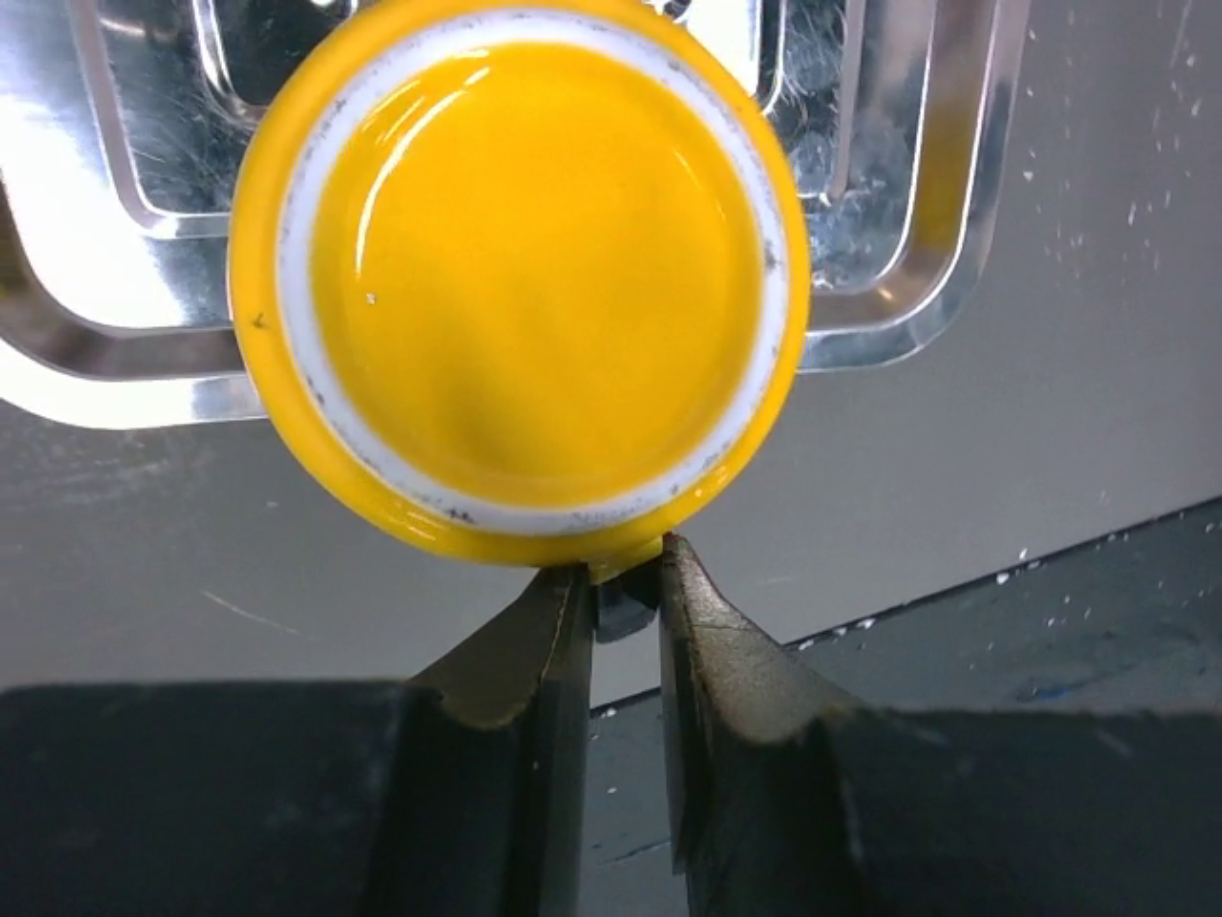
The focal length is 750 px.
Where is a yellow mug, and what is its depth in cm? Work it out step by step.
Position in the image: (518, 268)
Edge pixels: (230, 287), (808, 287)
Size in the image = 808 - 230 = 578 px
True size ≈ 7.9 cm
Distance = focal length * true size / size in the image = 750 * 7.9 / 578 = 10.3 cm
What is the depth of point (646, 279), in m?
0.104
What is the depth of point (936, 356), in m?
0.228
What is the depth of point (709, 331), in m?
0.107
